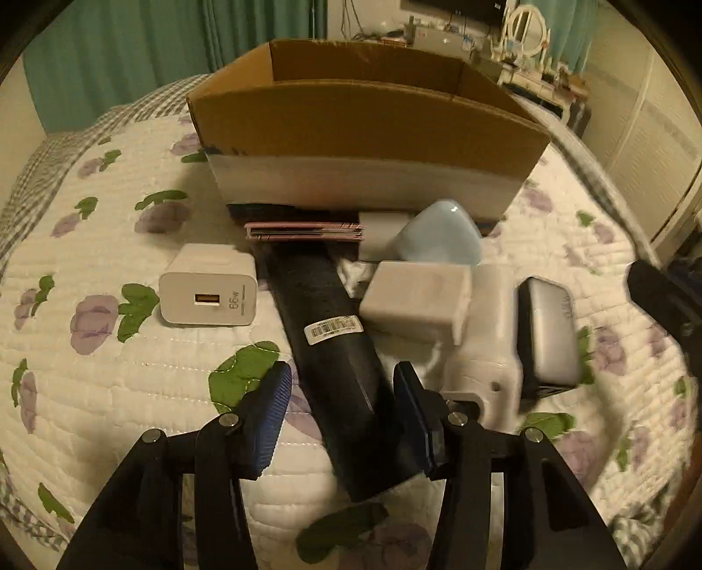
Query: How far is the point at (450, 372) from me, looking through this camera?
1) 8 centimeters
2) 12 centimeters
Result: 2
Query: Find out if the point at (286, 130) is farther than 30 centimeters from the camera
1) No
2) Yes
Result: 1
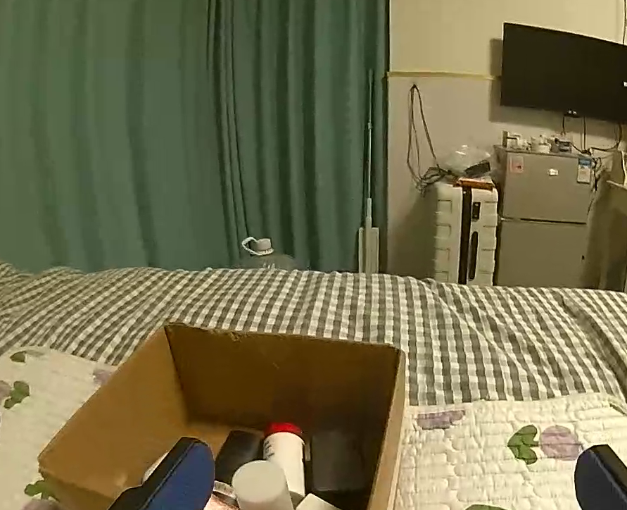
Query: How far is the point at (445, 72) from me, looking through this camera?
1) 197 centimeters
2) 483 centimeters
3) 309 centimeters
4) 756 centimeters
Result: 1
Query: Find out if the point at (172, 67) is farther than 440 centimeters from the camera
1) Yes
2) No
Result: 2
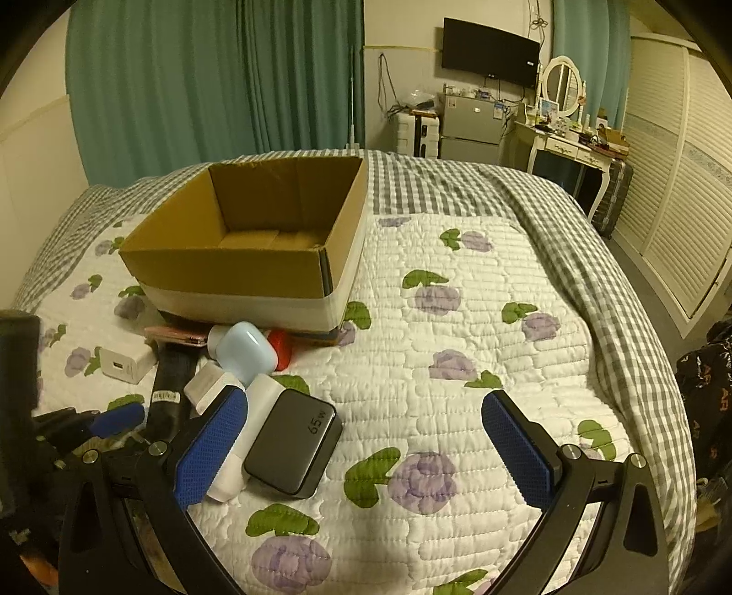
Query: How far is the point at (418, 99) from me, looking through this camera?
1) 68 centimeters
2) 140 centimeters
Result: 2
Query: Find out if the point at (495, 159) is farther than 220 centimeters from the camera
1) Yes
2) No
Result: 2
